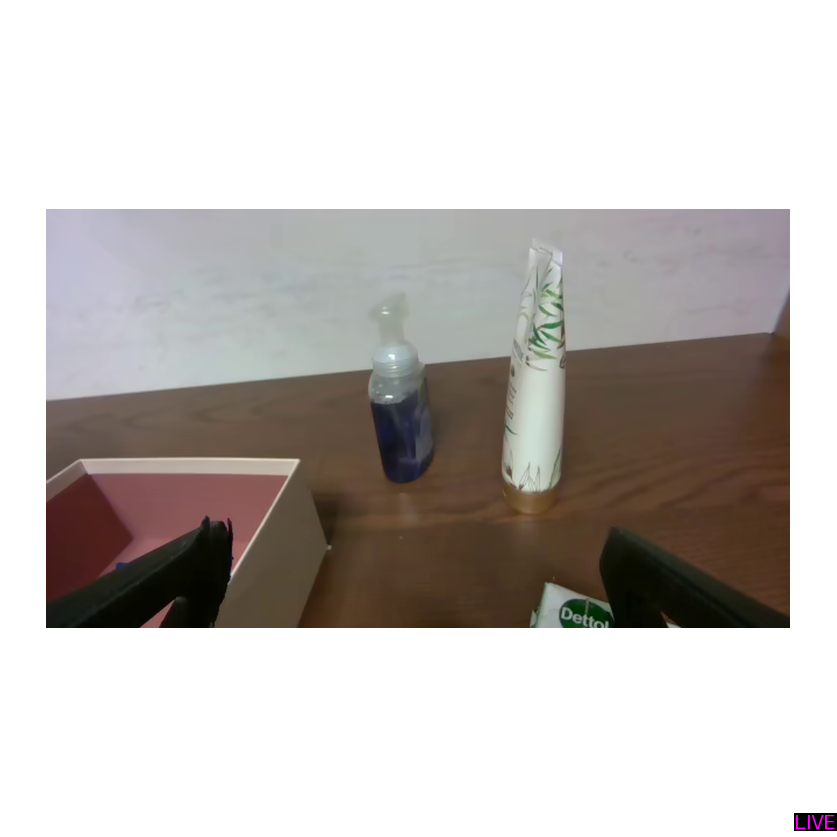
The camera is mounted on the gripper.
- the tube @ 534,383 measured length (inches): 8.2
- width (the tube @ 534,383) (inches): 1.6
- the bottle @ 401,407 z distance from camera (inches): 13.0
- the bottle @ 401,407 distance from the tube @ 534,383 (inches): 4.7
